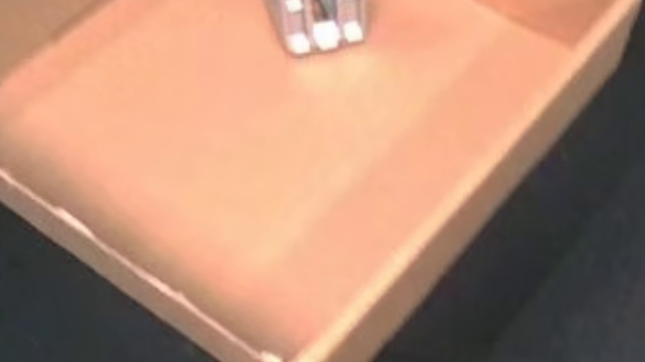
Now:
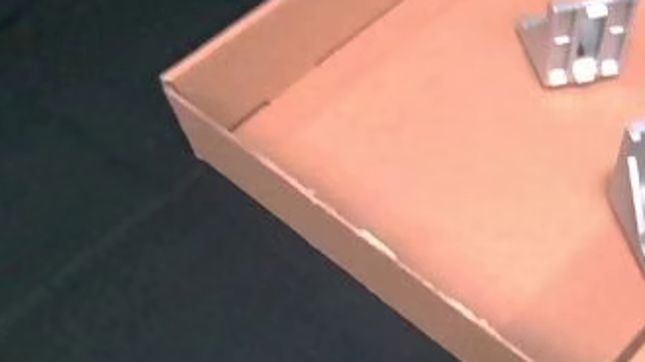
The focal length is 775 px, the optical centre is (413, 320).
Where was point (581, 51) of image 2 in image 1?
[322, 17]
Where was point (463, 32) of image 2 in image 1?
[210, 1]
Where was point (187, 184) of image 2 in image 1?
out of view
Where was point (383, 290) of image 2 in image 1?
[104, 271]
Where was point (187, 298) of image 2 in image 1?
out of view
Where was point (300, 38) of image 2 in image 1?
[24, 11]
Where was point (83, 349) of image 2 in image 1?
out of view
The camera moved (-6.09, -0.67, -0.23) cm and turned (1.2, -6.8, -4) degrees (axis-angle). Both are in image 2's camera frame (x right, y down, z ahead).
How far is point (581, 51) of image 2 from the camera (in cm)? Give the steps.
Same point in image 1: (322, 17)
Lens distortion: small
With the camera's turn undone = (322, 17) rotated by (-1.2, 6.8, 4) degrees = (435, 35)
Disparity in x = 435 - 581 = -146 px
Pixels from centre = 435 - 413 = 22 px
Depth = (focal length × move right - pixels from centre × move ahead) / disparity = (775 × (-6.09) - 22 × (-0.23)) / (-146) = (-4719.75 - (-5.06)) / (-146) = -4714.69 / (-146) = 32.3 cm
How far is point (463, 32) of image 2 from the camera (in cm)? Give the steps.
Same point in image 1: (210, 1)
Lens distortion: small
With the camera's turn undone = (210, 1) rotated by (-1.2, 6.8, 4) degrees = (328, 17)
Disparity in x = 328 - 463 = -135 px
Pixels from centre = 328 - 413 = -85 px
Depth = (focal length × move right - pixels from centre × move ahead) / disparity = (775 × (-6.09) - (-85) × (-0.23)) / (-135) = (-4719.75 - 19.55) / (-135) = -4739.3 / (-135) = 35.1 cm
